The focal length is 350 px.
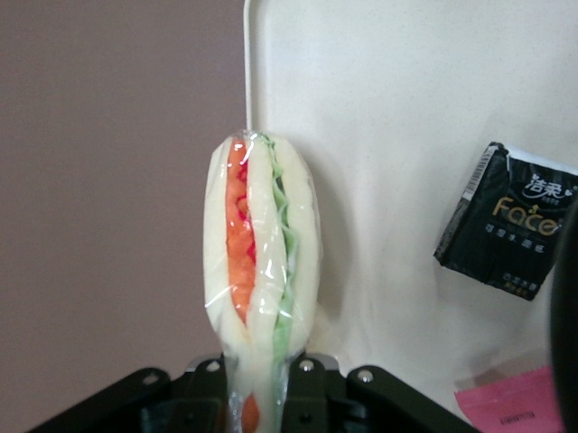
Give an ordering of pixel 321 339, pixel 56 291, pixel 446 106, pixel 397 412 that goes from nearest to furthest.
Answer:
pixel 397 412, pixel 446 106, pixel 321 339, pixel 56 291

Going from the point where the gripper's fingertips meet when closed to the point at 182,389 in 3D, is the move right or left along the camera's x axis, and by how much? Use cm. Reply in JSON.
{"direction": "left", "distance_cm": 2.2}

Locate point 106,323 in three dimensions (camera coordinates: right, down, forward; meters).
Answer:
(-0.151, 0.086, 0.279)

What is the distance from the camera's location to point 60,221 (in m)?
0.271

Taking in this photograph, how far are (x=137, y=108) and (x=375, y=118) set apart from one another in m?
0.162

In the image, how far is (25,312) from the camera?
29.5 cm

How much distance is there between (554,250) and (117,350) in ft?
1.016

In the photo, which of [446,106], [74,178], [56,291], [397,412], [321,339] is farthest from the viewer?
[56,291]

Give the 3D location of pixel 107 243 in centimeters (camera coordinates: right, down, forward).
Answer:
(-14.2, 2.0, 26.5)

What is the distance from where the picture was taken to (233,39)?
22.0 centimetres

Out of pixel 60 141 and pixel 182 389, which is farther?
pixel 60 141

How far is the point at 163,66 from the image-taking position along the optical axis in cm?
23.2

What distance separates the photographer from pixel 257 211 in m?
0.144

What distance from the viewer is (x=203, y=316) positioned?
25.9 centimetres

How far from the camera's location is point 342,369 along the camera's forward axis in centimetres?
24.2

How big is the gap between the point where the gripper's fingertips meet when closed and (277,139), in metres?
0.090

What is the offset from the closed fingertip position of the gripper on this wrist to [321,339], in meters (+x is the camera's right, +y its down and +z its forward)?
(0.029, 0.032, 0.086)

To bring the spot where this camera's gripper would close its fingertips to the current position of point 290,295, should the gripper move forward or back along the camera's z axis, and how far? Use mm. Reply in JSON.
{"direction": "back", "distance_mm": 20}

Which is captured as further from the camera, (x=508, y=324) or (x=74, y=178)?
(x=74, y=178)

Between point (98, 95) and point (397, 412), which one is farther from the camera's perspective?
point (98, 95)

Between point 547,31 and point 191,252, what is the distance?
0.253 meters

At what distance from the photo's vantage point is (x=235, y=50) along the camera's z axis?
0.725ft

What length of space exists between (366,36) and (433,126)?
66mm

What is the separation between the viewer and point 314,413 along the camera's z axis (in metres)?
0.080

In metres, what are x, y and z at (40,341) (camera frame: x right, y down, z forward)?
(-0.218, 0.108, 0.297)

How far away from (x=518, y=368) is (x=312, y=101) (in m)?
0.212

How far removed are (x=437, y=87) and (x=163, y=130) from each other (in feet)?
0.585
